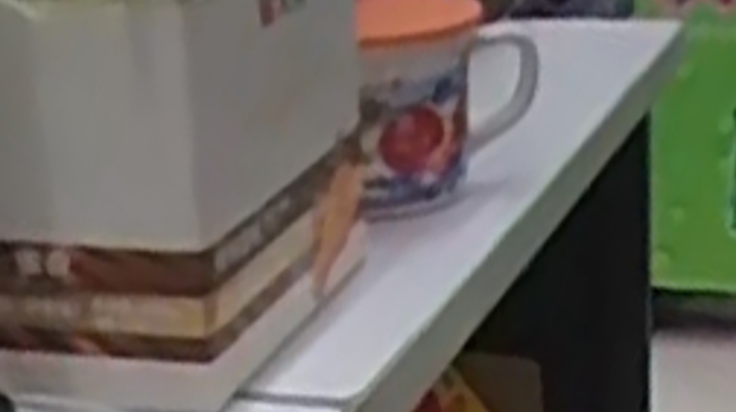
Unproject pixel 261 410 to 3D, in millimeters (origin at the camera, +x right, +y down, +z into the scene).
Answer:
(-35, 68, 585)

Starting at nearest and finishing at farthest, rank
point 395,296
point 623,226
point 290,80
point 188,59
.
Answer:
point 188,59, point 290,80, point 395,296, point 623,226

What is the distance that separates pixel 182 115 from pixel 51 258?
0.230 feet

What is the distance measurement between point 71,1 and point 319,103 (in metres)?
0.162

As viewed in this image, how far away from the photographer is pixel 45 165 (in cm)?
55.5

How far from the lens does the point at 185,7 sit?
527 mm

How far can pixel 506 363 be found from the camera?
4.192ft

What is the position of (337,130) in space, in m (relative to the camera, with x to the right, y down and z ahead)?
(-0.012, -0.029, 0.682)

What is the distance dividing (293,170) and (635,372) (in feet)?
2.156

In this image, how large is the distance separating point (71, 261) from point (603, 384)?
2.393 feet

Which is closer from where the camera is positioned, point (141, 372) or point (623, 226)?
point (141, 372)

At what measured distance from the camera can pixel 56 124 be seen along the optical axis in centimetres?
54.7

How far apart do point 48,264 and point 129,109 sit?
0.065 metres

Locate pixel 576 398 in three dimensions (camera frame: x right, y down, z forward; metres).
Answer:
(0.151, 0.139, 1.267)

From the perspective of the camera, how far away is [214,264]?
0.561 metres

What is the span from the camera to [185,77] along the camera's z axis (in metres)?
0.535

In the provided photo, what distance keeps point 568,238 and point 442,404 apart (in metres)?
0.197

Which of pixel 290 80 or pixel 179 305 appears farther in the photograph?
pixel 290 80

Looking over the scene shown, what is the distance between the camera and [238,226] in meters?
0.578

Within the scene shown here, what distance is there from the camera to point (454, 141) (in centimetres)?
78.5

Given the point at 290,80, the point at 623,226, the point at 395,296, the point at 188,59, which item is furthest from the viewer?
the point at 623,226

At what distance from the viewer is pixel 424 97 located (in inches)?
29.68

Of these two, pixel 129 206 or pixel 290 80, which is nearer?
pixel 129 206
